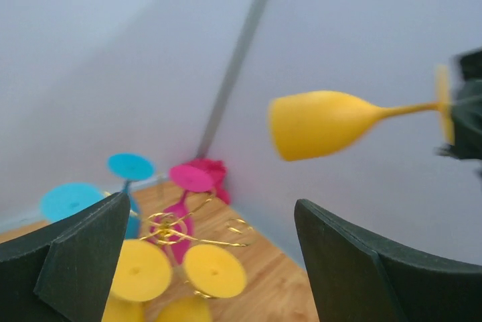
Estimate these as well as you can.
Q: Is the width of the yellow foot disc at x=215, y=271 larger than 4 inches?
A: No.
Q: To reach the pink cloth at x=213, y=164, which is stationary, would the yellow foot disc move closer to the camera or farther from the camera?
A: Farther.
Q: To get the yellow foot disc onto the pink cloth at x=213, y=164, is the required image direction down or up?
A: Up.
